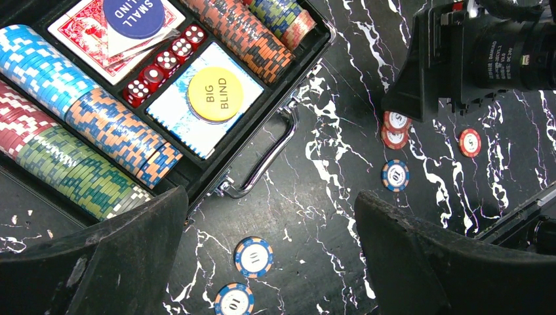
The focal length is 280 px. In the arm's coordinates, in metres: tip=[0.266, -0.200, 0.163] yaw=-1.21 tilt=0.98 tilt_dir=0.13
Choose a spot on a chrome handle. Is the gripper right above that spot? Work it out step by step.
Chrome handle: at (288, 111)
Where the gripper would land: (228, 187)
Offset right in the image: about 0.059 m
Offset up in the image: about 0.075 m
Image right, in the arm's axes = (cos(yaw), sin(yaw)) = (cos(-1.21), sin(-1.21)) = (0.353, -0.936)
Image up, in the arm's axes = (-sin(yaw), cos(yaw)) = (0.936, 0.353)
Move = offset right * image right + offset up * image up = 0.059 * (0.353, -0.936) + 0.075 * (0.936, 0.353) = (0.091, -0.029) m
Goal = tip + move = (0.266, -0.200) + (0.091, -0.029) = (0.357, -0.229) m
Distance to move = sqrt(0.091^2 + (-0.029)^2) = 0.096 m
Lined up (within 0.02 m)? 0.096 >= 0.02, so no
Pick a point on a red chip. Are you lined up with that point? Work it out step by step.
Red chip: at (469, 138)
Where the gripper would land: (228, 187)
Offset right in the image: about 0.343 m
Offset up in the image: about 0.066 m
Image right, in the arm's axes = (cos(yaw), sin(yaw)) = (cos(-1.21), sin(-1.21)) = (0.353, -0.936)
Image up, in the arm's axes = (-sin(yaw), cos(yaw)) = (0.936, 0.353)
Move = offset right * image right + offset up * image up = 0.343 * (0.353, -0.936) + 0.066 * (0.936, 0.353) = (0.183, -0.298) m
Goal = tip + move = (0.266, -0.200) + (0.183, -0.298) = (0.449, -0.498) m
Distance to move = sqrt(0.183^2 + (-0.298)^2) = 0.350 m
Lined up (within 0.02 m)? 0.350 >= 0.02, so no
